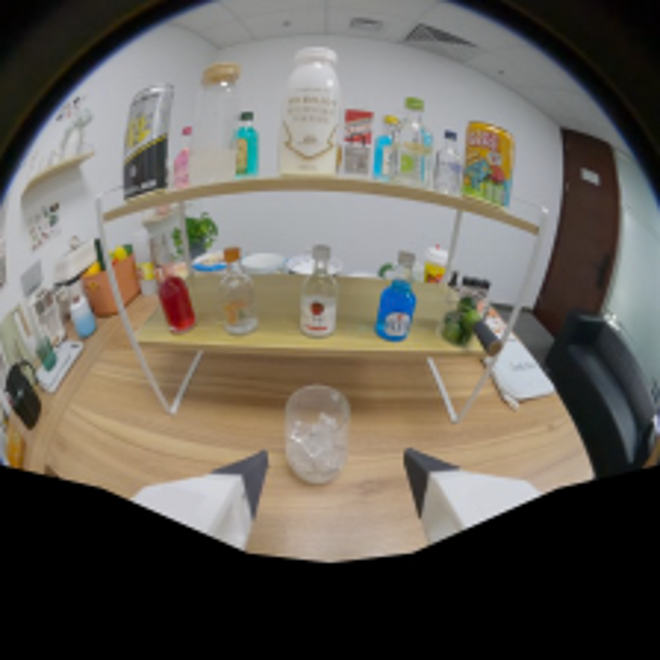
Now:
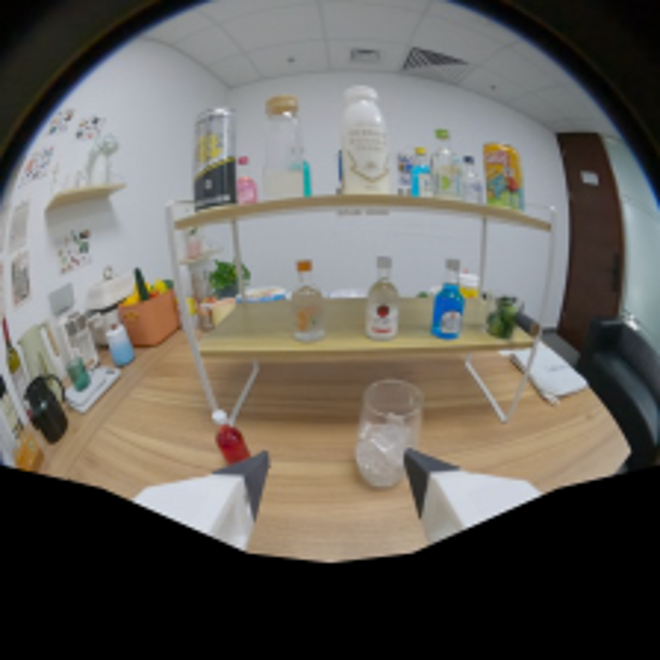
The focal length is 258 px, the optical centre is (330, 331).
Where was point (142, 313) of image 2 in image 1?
[103, 283]
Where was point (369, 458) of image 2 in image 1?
[298, 457]
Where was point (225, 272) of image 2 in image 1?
[192, 228]
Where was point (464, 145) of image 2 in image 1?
[458, 117]
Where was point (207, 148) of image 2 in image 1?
[136, 132]
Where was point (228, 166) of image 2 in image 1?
[158, 147]
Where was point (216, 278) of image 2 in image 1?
[183, 234]
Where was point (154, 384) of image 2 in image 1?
[111, 358]
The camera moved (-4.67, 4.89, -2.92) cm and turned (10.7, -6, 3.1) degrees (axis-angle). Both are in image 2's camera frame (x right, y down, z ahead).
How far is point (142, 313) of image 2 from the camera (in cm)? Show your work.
In image 1: (103, 283)
Lens distortion: too large to triangulate
Depth by eye ≈ 61.4 cm
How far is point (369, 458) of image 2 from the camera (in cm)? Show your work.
In image 1: (298, 457)
Lens distortion: too large to triangulate
Depth by eye ≈ 25.8 cm
